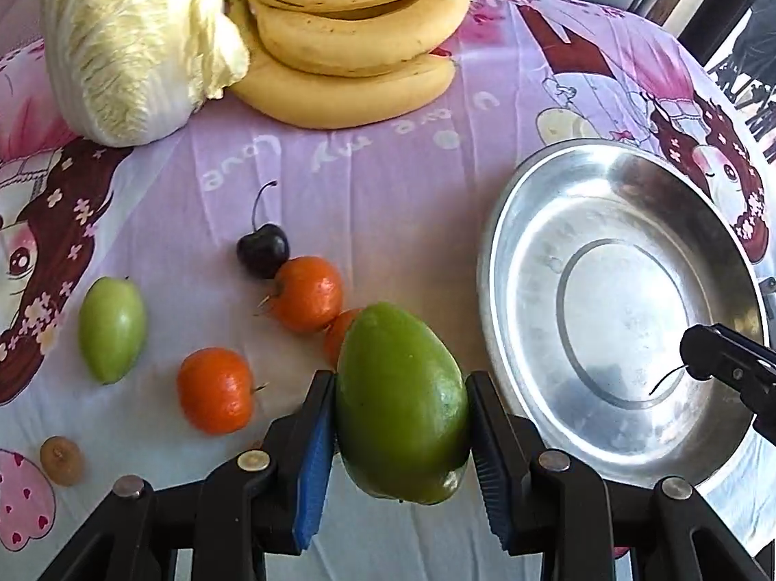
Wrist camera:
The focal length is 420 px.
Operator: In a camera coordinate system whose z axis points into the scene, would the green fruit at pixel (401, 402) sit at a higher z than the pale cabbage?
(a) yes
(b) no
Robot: b
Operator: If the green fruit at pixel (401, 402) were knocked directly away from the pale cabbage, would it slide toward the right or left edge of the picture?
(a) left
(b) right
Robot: b
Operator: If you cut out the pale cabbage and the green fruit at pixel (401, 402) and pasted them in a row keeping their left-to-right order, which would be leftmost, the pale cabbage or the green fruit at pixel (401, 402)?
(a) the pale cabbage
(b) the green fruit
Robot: a
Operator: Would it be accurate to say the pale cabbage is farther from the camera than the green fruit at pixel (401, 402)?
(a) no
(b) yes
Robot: b
